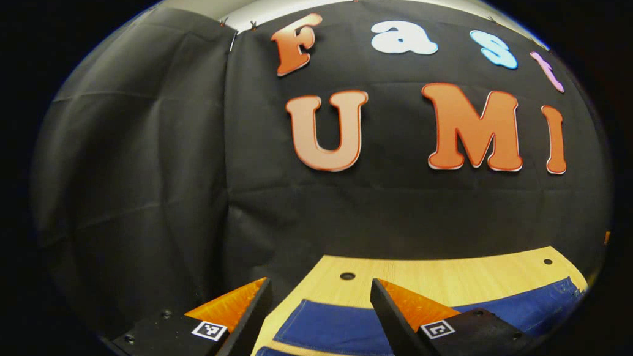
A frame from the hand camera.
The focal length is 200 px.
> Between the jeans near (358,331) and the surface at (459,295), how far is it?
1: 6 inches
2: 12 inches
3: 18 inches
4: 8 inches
2
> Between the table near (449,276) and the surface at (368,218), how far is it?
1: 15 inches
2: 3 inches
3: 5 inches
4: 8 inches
1
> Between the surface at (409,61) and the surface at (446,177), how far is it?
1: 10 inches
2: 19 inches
2
